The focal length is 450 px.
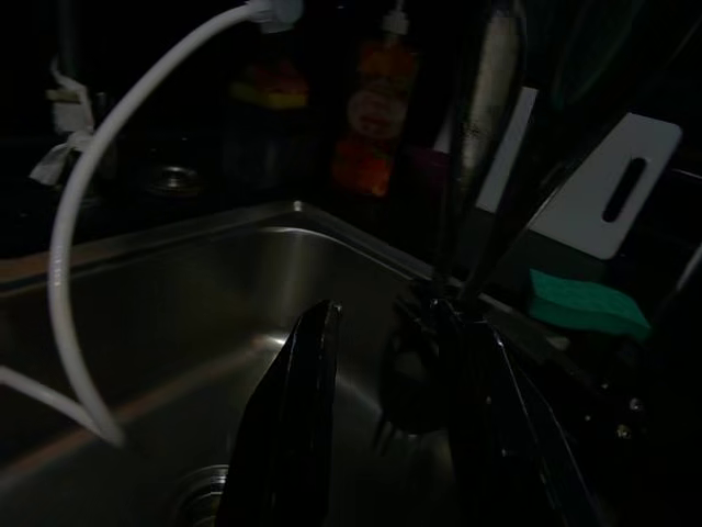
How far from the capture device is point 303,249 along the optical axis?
0.571m

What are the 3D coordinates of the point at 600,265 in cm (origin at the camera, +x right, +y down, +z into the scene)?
(33.9, 0.7, 61.0)

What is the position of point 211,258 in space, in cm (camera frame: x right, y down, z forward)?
(-15.5, -0.2, 49.7)

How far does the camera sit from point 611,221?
627 mm

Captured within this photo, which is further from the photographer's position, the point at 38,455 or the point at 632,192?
the point at 632,192

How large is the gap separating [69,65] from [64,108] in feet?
0.110

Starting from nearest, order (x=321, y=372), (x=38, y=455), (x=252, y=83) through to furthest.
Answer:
(x=321, y=372) → (x=38, y=455) → (x=252, y=83)

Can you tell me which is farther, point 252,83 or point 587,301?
point 252,83

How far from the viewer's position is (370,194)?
63.1cm

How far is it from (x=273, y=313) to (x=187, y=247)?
167mm

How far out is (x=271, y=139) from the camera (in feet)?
1.788

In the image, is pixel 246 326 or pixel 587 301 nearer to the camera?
pixel 587 301

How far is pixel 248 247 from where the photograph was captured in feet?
1.758

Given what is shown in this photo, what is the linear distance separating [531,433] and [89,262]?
16.41 inches

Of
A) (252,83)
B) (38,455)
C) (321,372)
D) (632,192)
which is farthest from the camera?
(632,192)

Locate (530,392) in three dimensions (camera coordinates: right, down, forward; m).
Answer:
(0.030, 0.022, 0.075)

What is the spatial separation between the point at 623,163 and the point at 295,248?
46.5 centimetres

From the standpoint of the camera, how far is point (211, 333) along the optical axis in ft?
1.766

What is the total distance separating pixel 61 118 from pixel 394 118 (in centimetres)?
36.9

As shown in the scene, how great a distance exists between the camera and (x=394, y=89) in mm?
567

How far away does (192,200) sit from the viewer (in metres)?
0.500

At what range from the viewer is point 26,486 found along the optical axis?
394mm

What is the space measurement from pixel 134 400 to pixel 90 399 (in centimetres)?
20.3
